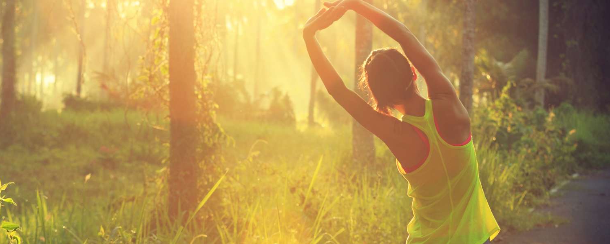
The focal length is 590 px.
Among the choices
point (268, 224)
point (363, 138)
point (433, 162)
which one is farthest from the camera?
point (363, 138)

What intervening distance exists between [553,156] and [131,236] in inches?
453

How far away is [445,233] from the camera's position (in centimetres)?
278

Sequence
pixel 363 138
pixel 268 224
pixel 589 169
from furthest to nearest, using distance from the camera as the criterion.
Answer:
pixel 589 169
pixel 363 138
pixel 268 224

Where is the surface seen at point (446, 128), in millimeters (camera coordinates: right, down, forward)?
(619, 28, 2639)

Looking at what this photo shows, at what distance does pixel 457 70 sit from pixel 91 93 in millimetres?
18432

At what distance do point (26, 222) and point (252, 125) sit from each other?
16.1 meters

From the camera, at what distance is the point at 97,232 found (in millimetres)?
6031

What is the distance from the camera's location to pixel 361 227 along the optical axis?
6.22 metres

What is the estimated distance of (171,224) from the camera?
20.9 ft

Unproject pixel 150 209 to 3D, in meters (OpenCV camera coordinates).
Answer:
(-1.78, 1.01, 6.74)

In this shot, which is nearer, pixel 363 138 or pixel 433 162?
pixel 433 162

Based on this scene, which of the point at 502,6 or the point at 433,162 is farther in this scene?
the point at 502,6

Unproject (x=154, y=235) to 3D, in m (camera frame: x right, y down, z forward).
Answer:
(-1.29, 0.98, 5.04)

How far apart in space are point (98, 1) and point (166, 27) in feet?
6.17

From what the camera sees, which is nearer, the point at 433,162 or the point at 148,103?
the point at 433,162

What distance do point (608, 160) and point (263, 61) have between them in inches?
1817

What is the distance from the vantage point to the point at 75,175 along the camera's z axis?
1445cm

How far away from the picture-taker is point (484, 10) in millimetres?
27860

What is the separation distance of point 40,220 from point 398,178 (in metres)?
4.61

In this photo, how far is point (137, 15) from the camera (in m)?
6.78

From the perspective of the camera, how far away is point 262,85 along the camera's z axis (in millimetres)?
59545

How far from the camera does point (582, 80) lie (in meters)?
25.2
